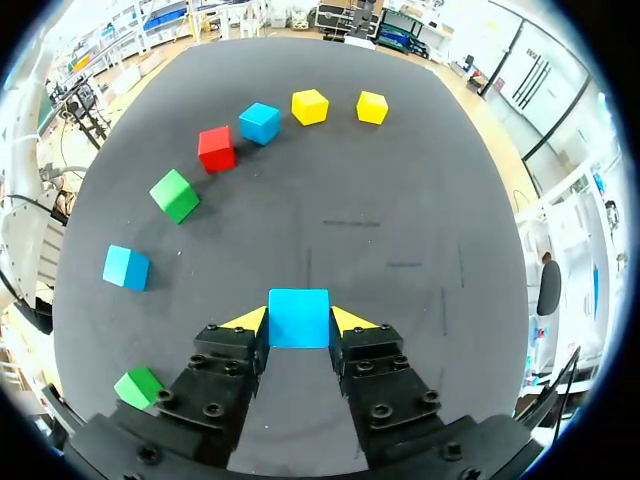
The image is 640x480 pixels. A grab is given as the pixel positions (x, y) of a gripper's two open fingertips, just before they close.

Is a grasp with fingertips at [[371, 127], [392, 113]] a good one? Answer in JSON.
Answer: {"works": false, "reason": "slips"}

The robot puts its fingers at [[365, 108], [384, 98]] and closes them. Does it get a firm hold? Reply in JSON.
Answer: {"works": false, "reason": "finger_hits_object"}

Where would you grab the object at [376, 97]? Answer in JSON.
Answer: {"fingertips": [[349, 107], [389, 116]]}

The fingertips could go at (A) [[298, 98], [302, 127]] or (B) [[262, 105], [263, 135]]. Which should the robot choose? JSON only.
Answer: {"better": "A", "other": "misses"}

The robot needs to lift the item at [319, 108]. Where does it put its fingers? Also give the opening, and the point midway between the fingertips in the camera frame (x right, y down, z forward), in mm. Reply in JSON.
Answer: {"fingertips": [[283, 99], [329, 128]], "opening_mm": 76, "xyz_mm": [-3, -140, 217]}

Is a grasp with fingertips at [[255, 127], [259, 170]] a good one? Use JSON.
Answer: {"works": false, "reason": "misses"}

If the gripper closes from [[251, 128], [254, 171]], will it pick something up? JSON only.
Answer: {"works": false, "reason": "misses"}

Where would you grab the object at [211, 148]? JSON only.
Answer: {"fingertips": [[194, 161], [245, 148]]}

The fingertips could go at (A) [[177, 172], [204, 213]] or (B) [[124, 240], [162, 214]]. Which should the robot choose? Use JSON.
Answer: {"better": "A", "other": "finger_hits_object"}

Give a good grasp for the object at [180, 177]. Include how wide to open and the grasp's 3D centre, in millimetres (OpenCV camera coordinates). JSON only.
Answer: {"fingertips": [[154, 210], [198, 181]], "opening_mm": 51, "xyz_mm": [-120, -35, 165]}

